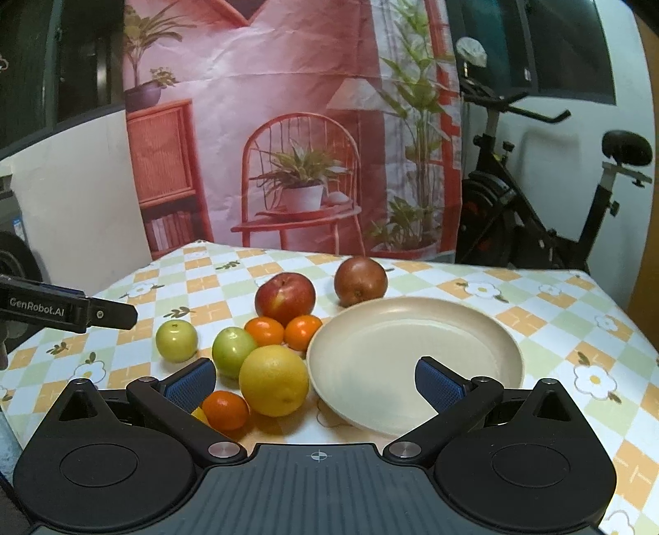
Operator: Depth to the yellow citrus located at (274, 381), please. No need to be exact. Reply in plain English.
Robot: The scene depth at the yellow citrus located at (274, 381) is 21 cm.
Operator: Range to the exercise bike located at (520, 204)? No need to be exact. Reply in plain English.
Robot: In camera coordinates, the exercise bike located at (520, 204) has a depth of 100 cm.
Operator: The darker reddish-brown fruit located at (360, 282): how much farther than the plate located at (506, 350)? No need to be exact. Reply in plain English.
Robot: The distance from the camera to the darker reddish-brown fruit located at (360, 282) exceeds that to the plate located at (506, 350) by 11 cm.
Operator: How much distance separates the camera from the red apple located at (284, 298)? No need to be exact. Reply in plain English.
Robot: The red apple located at (284, 298) is at a depth of 32 cm.
Operator: please estimate depth for the printed backdrop located at (288, 124)
No need to be exact. Reply in plain English.
Robot: The printed backdrop located at (288, 124) is at a depth of 86 cm.
Operator: By what amount is pixel (289, 222) deeper than pixel (158, 77)? No need to be exact. Reply in plain English.
Robot: Along the optical axis, pixel (289, 222) is offset behind pixel (158, 77) by 34 cm.
Operator: Depth of pixel (304, 298) from the viewer? No need to be exact. Reply in plain English.
Robot: The estimated depth of pixel (304, 298) from the camera is 33 cm.
Operator: Pixel (382, 181) and pixel (83, 287): distance? No need to be exact. Reply in plain English.
Robot: In the real scene, pixel (382, 181) and pixel (83, 287) are separated by 131 cm, point to point.
